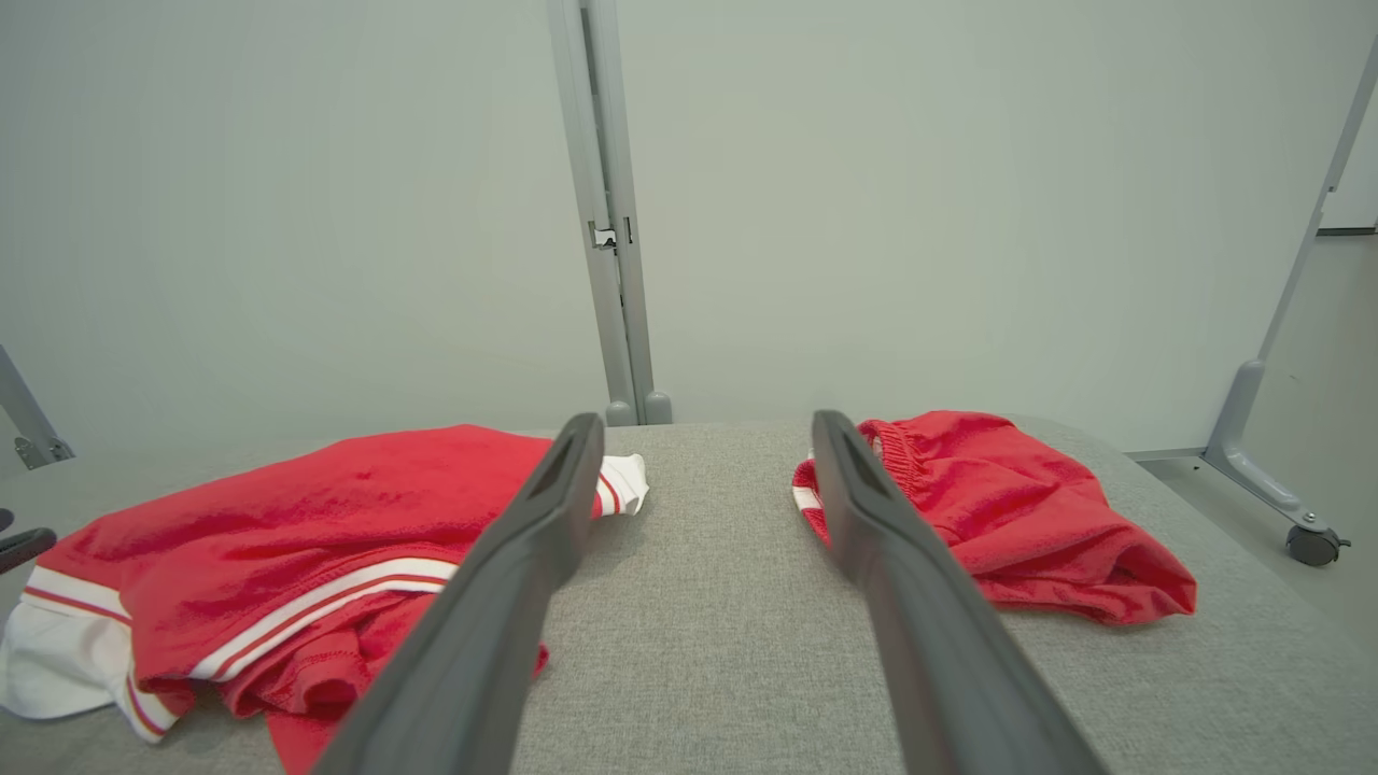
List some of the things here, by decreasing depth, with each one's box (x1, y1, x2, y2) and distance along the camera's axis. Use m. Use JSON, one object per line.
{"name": "white rolling whiteboard", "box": [619, 0, 1378, 450], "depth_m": 0.675}
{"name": "white rolling whiteboard", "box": [0, 0, 607, 454], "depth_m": 0.664}
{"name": "red jacket", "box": [0, 426, 647, 773], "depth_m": 0.249}

